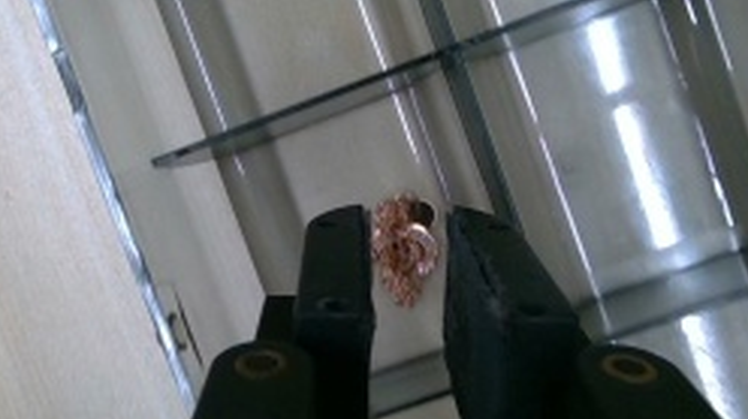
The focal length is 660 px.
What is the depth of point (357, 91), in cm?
14.3
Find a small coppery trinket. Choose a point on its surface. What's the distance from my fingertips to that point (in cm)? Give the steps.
Where the fingertips would meet: pixel (391, 248), depth: about 11.2 cm
Small coppery trinket: pixel (405, 245), depth: about 14.4 cm
Ahead = object depth - fingertip depth = 14.4 - 11.2 = 3.2 cm
Right of the fingertips: about 0.6 cm
Down from the fingertips: about 0.1 cm
Straight-line distance = sqrt(ahead^2 + right^2 + down^2) = sqrt(3.2^2 + 0.6^2 + 0.1^2) = 3.3 cm
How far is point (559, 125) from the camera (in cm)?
14.1
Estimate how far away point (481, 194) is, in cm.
14.4
